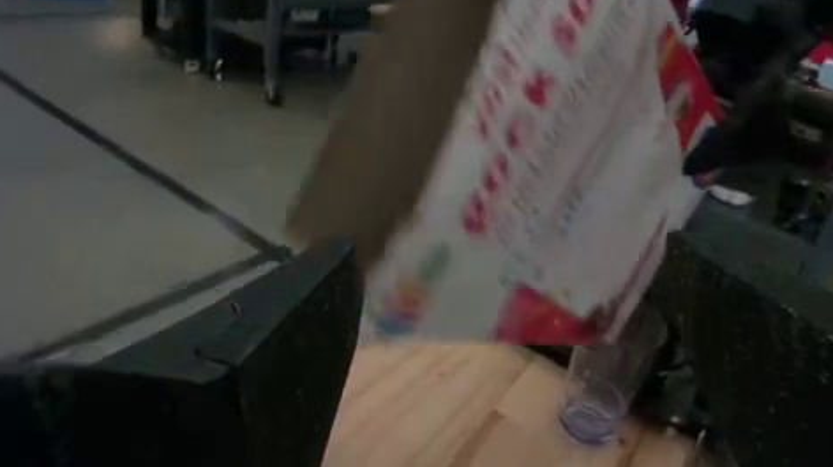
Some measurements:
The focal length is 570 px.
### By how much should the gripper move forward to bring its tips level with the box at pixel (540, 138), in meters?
The box at pixel (540, 138): 0.129 meters.

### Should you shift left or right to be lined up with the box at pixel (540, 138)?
I'm going with right.

